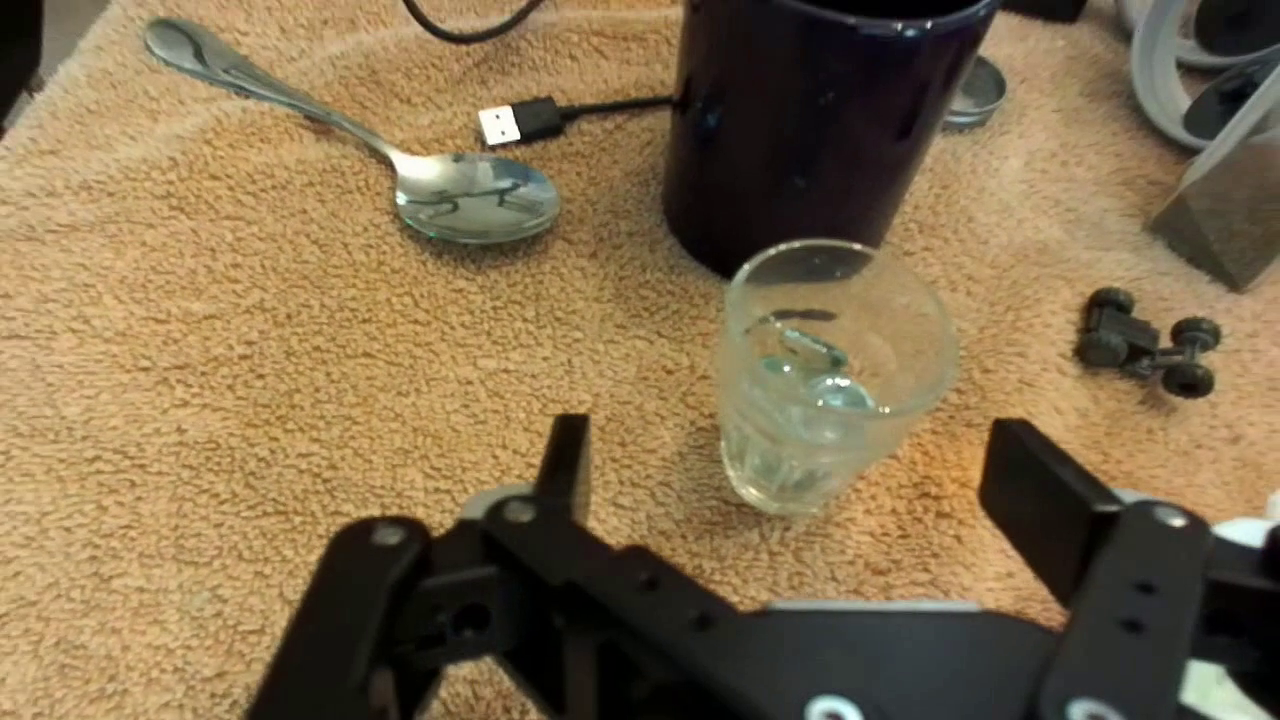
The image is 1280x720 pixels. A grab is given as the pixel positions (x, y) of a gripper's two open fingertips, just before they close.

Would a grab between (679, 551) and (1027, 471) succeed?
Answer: No

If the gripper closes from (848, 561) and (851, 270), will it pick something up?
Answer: Yes

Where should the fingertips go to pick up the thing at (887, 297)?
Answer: [[677, 327], [946, 461]]

